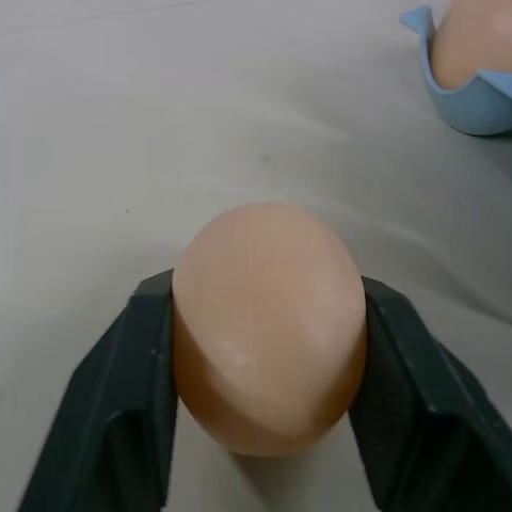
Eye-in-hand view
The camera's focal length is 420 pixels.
**Question:** Grasp planning: width of the loose egg? Reply in plain English.
**Answer:** I'd put it at 3.4cm.

**Question:** What would the loose egg measure tip to tip? Reply in plain English.
**Answer:** My estimate is 4.8cm.

**Question:** How much distance separates the camera from the loose egg? Reply in plain English.
**Answer:** Estimated at 6.9cm.

